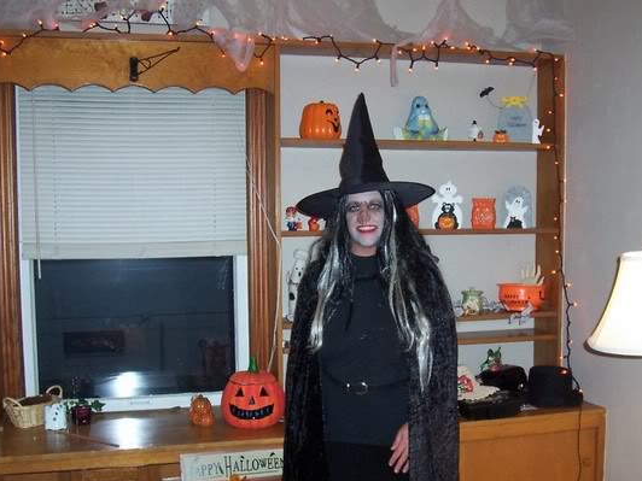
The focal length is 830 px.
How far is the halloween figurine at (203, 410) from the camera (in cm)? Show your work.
Endpoints: (201, 393), (201, 426)
True size ≈ 12.6 cm
Apparent size = 426 − 393 = 33 px
Depth = focal length × true size / apparent size = 830 × 12.6 / 33 = 316.9 cm
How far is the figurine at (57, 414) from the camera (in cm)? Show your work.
Endpoints: (56, 402), (56, 430)
True size ≈ 10.8 cm
Apparent size = 430 − 402 = 28 px
Depth = focal length × true size / apparent size = 830 × 10.8 / 28 = 320.1 cm
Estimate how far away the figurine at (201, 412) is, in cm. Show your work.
Endpoints: (201, 394), (201, 426)
True size ≈ 12.5 cm
Apparent size = 426 − 394 = 32 px
Depth = focal length × true size / apparent size = 830 × 12.5 / 32 = 324.2 cm
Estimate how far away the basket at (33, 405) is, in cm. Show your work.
Endpoints: (3, 409), (62, 394)
True size ≈ 22.7 cm
Apparent size = √((62 − 3)² + (409 − 394)²) = 61 px
Depth = focal length × true size / apparent size = 830 × 22.7 / 61 = 308.9 cm
